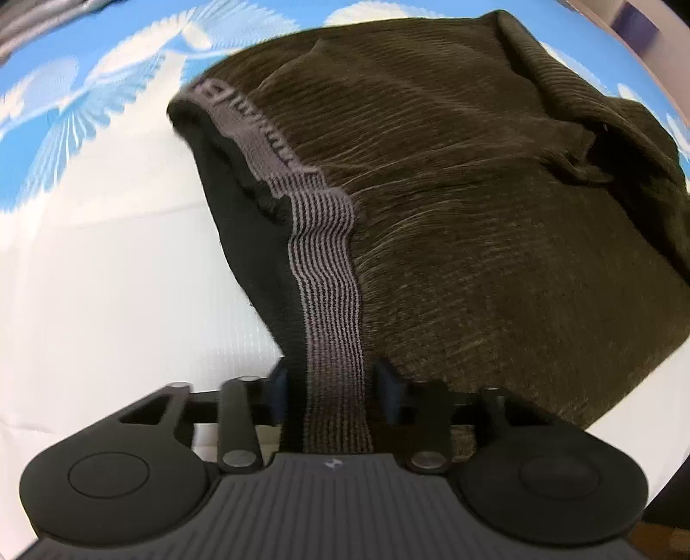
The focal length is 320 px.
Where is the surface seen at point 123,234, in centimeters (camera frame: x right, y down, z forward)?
(-13.4, -3.5, 16.9)

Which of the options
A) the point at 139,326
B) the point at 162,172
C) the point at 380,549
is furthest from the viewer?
the point at 162,172

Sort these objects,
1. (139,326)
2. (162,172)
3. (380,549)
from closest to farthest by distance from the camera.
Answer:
(380,549), (139,326), (162,172)

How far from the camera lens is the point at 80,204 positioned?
0.171 m

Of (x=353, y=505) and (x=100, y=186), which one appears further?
(x=100, y=186)

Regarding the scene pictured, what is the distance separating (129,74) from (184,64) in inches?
2.49

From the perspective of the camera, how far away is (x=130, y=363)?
0.489ft

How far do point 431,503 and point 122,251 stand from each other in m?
0.201

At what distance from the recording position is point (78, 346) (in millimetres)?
145

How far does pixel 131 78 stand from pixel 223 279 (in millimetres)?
246

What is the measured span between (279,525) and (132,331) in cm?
15.5

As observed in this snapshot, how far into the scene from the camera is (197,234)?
17.4 centimetres

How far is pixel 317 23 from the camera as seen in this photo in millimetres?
259

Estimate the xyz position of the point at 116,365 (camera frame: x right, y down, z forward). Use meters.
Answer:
(-0.125, 0.043, 0.147)

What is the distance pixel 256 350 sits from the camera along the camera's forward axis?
16.1 centimetres

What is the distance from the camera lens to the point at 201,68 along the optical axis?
8.66 inches

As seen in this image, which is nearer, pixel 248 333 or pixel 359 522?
pixel 359 522

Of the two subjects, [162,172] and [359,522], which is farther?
[162,172]

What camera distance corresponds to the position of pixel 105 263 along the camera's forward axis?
0.532ft

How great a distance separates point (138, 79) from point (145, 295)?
8.87 inches

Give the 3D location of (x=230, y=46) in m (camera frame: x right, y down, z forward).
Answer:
(-0.104, -0.237, 0.234)

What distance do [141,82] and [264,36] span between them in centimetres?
12.9

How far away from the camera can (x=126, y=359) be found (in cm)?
14.9
